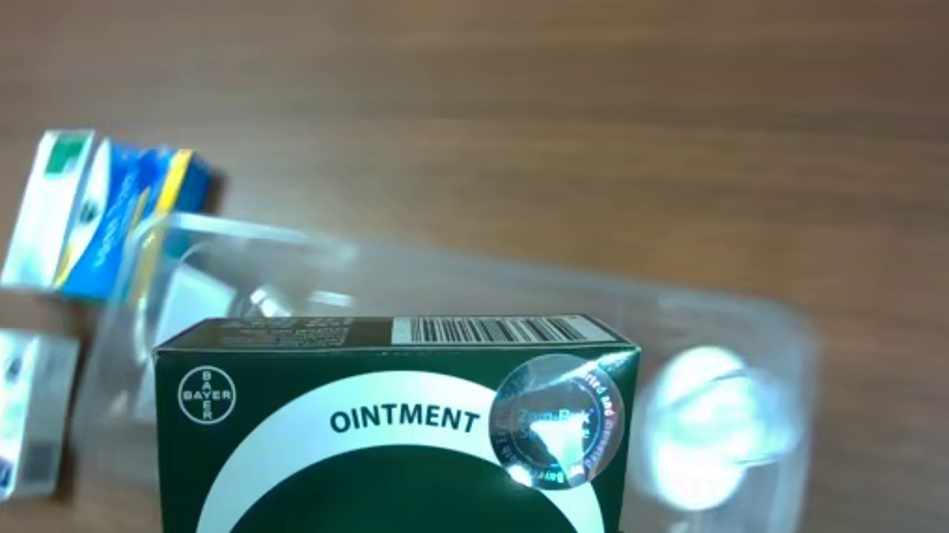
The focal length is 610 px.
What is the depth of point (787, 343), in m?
0.311
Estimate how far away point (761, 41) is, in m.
0.347
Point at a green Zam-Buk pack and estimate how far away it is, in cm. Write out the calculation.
Location: (392, 450)
Opposite edges: (163, 492), (621, 492)
Span in pixels = 621 − 163 = 458 px
Physical span ≈ 6.0 cm
Depth = focal length × physical span / span in pixels = 610 × 6.0 / 458 = 8.0 cm
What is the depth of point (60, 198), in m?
0.431
